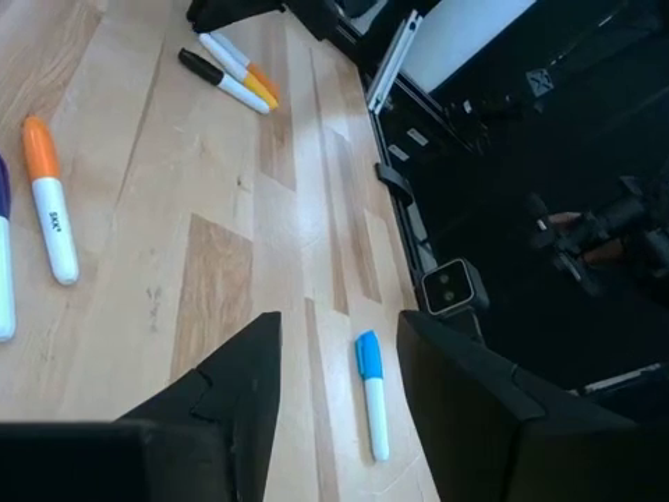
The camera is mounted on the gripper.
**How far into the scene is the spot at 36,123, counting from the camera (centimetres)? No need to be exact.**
Estimated at 21 cm.

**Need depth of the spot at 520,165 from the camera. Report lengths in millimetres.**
Its depth is about 2428 mm.

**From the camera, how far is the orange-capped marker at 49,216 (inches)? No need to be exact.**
About 8 in.

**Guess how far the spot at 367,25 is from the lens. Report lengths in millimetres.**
The camera is 697 mm from the spot at 367,25.

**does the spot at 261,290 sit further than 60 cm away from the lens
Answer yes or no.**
No.

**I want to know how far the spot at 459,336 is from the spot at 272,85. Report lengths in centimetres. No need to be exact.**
They're about 38 cm apart.

